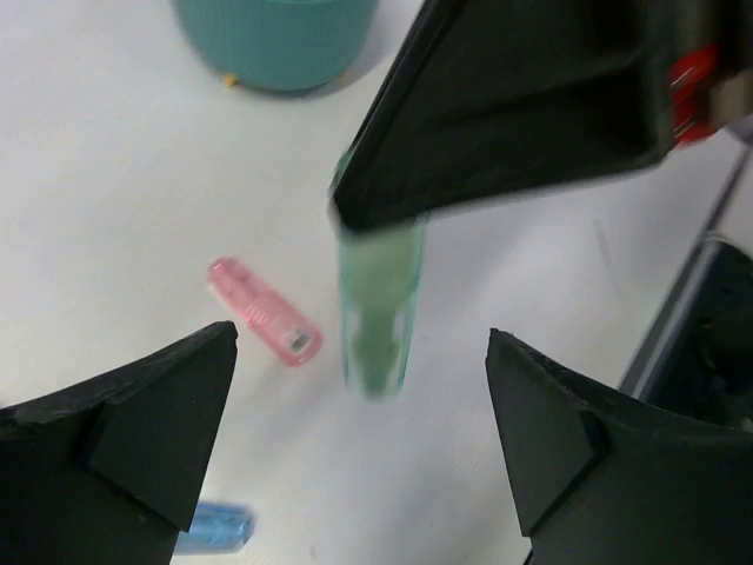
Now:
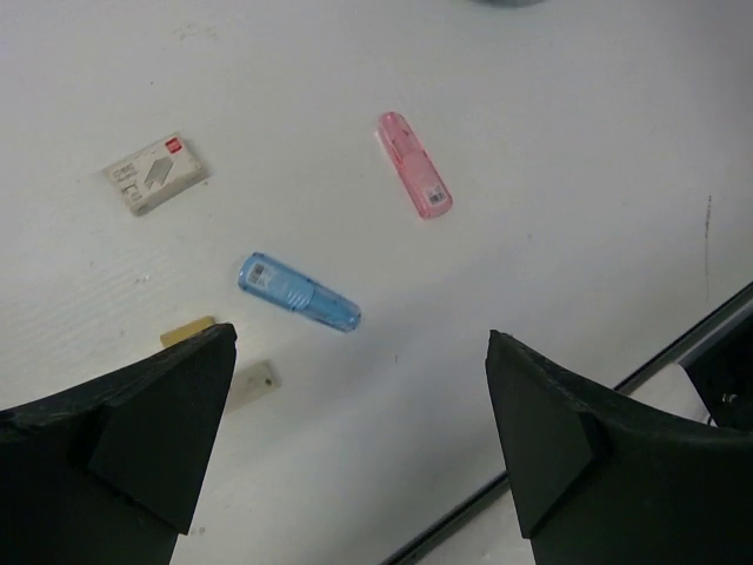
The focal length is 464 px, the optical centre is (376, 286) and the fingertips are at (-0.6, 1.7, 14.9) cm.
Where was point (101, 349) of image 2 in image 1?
out of view
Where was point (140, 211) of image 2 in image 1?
out of view
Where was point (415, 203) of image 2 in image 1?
[279, 353]
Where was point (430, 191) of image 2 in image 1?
[289, 337]
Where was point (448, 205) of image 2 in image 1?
[317, 343]
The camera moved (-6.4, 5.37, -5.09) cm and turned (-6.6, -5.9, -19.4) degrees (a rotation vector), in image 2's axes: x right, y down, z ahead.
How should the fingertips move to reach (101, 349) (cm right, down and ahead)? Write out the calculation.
In image 1: out of view, so can't triangulate
Estimated depth ≈ 28.3 cm
Right of the camera ≈ -17.0 cm
Down from the camera ≈ 3.8 cm
Offset = (right, down, depth) − fingertips = (-17.0, 3.8, 28.3) − (-0.6, 1.7, 14.9) = (-16.4, 2.1, 13.4) cm
If I closed now, would that point be between the fingertips? no
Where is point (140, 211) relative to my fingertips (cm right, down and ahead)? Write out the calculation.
In image 1: out of view, so can't triangulate
Estimated depth ≈ 30.0 cm
Right of the camera ≈ -15.4 cm
Down from the camera ≈ -4.9 cm
Offset = (right, down, depth) − fingertips = (-15.4, -4.9, 30.0) − (-0.6, 1.7, 14.9) = (-14.8, -6.6, 15.1) cm
If I closed now, would that point be between the fingertips? no
